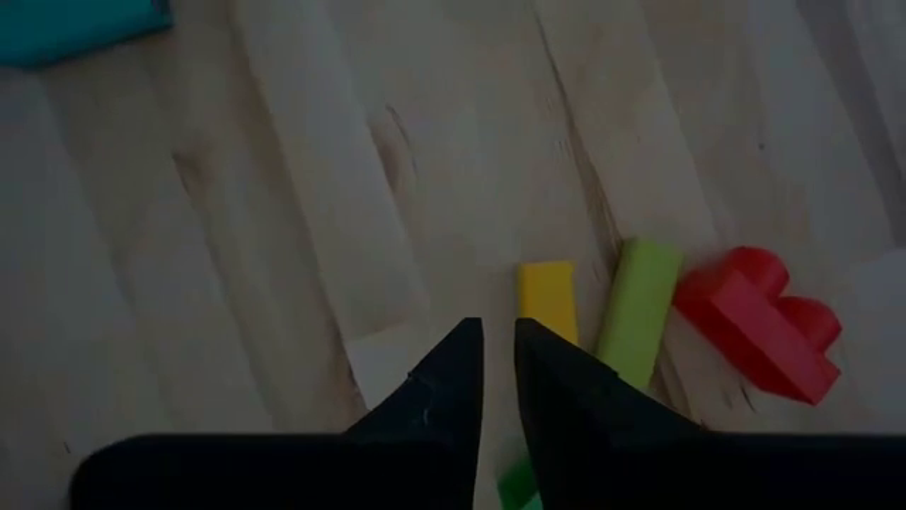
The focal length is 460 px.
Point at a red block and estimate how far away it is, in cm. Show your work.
Position in the image: (772, 330)
Endpoints: (730, 361), (793, 296)
Size in the image = sqrt((793 - 730)^2 + (361 - 296)^2) = 91 px
True size: about 3.9 cm
Distance from the camera = focal length * true size / size in the image = 460 * 3.9 / 91 = 19.7 cm
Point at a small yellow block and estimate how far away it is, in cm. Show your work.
Position in the image: (545, 276)
Endpoints: (520, 306), (574, 301)
Size in the image = sqrt((574 - 520)^2 + (306 - 301)^2) = 54 px
True size: about 2.3 cm
Distance from the camera = focal length * true size / size in the image = 460 * 2.3 / 54 = 19.6 cm
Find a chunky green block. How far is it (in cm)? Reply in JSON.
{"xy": [51, 29], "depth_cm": 19.9}
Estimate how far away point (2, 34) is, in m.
0.199
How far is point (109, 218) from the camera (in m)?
0.216
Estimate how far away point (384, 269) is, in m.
0.217
